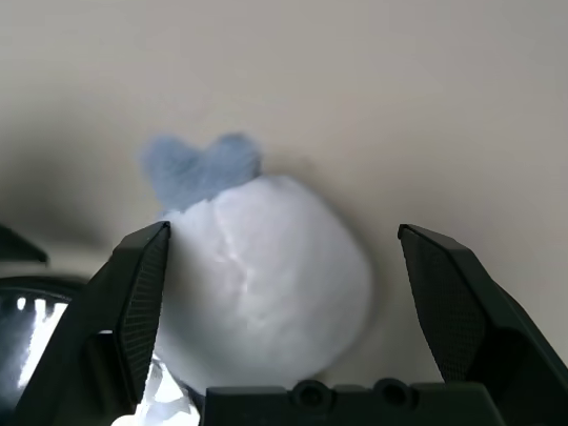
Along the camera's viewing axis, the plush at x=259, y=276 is 14.3 cm out.
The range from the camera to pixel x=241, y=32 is 23.1 cm.
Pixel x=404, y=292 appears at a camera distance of 20.6 cm.
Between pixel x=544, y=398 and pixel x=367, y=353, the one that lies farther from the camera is pixel x=367, y=353.
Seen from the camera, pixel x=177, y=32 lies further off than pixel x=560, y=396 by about 15.9 cm.
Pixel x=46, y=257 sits 20.8 cm from the camera.
